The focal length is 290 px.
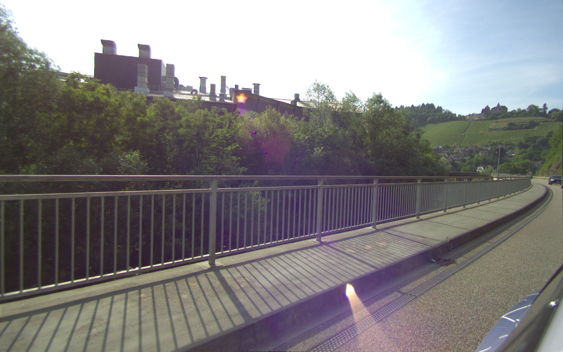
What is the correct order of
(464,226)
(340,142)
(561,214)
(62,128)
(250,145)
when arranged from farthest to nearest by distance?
(340,142) → (250,145) → (62,128) → (561,214) → (464,226)

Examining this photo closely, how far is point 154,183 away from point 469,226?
21.7 meters

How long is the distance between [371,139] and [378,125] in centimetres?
253

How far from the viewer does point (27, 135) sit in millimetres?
15775

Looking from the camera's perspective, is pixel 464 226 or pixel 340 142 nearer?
pixel 464 226

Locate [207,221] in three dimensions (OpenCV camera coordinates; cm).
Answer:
(-454, 302, 1884)

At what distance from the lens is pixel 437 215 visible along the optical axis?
889cm

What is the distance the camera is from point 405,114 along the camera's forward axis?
158 feet

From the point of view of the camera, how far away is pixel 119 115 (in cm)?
2105

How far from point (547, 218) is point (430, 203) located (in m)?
4.90

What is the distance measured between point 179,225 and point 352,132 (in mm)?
30334

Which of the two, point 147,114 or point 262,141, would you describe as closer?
point 147,114

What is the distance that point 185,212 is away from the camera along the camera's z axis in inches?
784

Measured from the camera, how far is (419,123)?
47.6 meters

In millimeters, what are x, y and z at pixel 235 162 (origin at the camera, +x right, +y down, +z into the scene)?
(-3578, -862, 24511)

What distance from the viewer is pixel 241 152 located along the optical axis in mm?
26359

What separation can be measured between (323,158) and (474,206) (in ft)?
69.3

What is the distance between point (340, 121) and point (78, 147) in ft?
104

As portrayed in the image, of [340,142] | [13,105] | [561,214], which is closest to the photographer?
[561,214]

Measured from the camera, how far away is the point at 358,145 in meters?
43.4

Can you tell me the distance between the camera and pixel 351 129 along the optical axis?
1700 inches

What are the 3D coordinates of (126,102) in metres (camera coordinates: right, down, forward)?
(-12.61, -5.62, 24.26)
